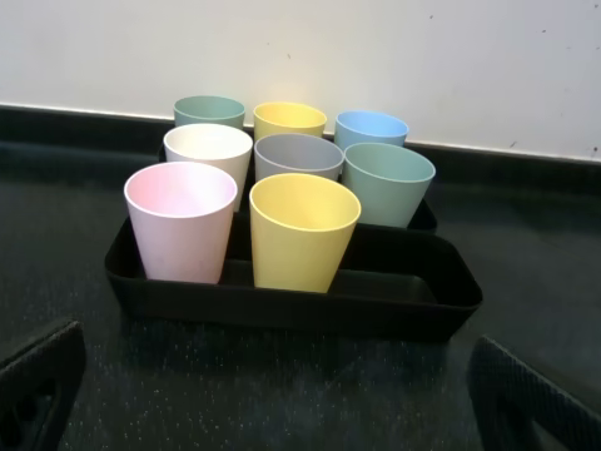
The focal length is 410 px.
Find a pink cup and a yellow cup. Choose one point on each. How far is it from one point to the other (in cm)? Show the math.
Pink cup: pixel (179, 193), depth ≈ 31.8 cm
Yellow cup: pixel (304, 207), depth ≈ 31.8 cm
Gap across the image ≈ 9.8 cm
Depth gap = 31.8 - 31.8 = 0.0 cm
Total distance = √(gap across the image² + depth gap²) = √(9.8² + 0.0²) = 9.8 cm
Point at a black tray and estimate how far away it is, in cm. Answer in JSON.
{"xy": [391, 276], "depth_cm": 35.5}
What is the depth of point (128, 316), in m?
0.294
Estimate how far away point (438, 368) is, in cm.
27.5
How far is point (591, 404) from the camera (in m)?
0.065
